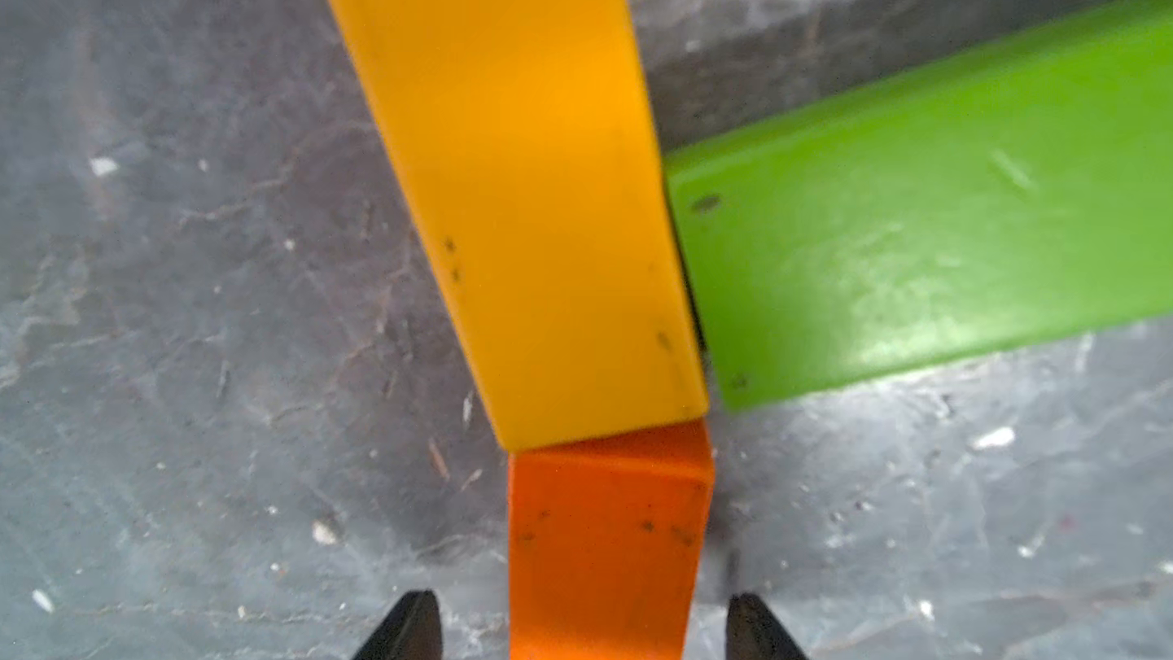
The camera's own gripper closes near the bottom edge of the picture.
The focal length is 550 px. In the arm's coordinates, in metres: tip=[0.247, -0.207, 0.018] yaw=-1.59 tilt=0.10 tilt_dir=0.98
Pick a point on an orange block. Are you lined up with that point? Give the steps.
Orange block: pixel (601, 605)
Spot straight below the gripper: (577, 625)
Offset right in the picture ~ 0.005 m
Offset up in the picture ~ 0.014 m
Picture right, in the arm's axes = (cos(yaw), sin(yaw)) = (cos(-1.59), sin(-1.59)) = (-0.019, -1.000)
Picture up, in the arm's axes = (-sin(yaw), cos(yaw)) = (1.000, -0.019)
Move = offset right * picture right + offset up * picture up = 0.005 * (-0.019, -1.000) + 0.014 * (1.000, -0.019) = (0.014, -0.005) m
Goal = tip + move = (0.247, -0.207) + (0.014, -0.005) = (0.261, -0.212) m
Length of the move = sqrt(0.014**2 + (-0.005)**2) = 0.015 m
Lined up (within 0.02 m)? 0.015 < 0.02, so yes
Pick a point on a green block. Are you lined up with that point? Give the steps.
Green block: pixel (1014, 182)
Spot straight below the gripper: (577, 625)
Offset right in the picture ~ 0.045 m
Offset up in the picture ~ 0.074 m
Picture right, in the arm's axes = (cos(yaw), sin(yaw)) = (cos(-1.59), sin(-1.59)) = (-0.019, -1.000)
Picture up, in the arm's axes = (-sin(yaw), cos(yaw)) = (1.000, -0.019)
Move = offset right * picture right + offset up * picture up = 0.045 * (-0.019, -1.000) + 0.074 * (1.000, -0.019) = (0.073, -0.046) m
Goal = tip + move = (0.247, -0.207) + (0.073, -0.046) = (0.320, -0.253) m
Length of the move = sqrt(0.073**2 + (-0.046)**2) = 0.086 m
Lined up (within 0.02 m)? 0.086 >= 0.02, so no
